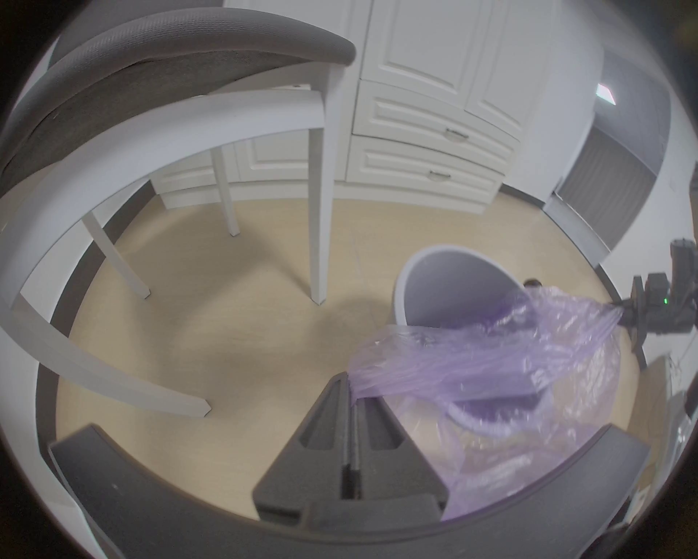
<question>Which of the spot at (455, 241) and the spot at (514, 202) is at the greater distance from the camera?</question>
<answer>spot at (514, 202)</answer>
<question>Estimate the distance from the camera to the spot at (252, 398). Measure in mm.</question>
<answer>286</answer>
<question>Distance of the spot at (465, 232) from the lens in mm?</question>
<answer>744</answer>
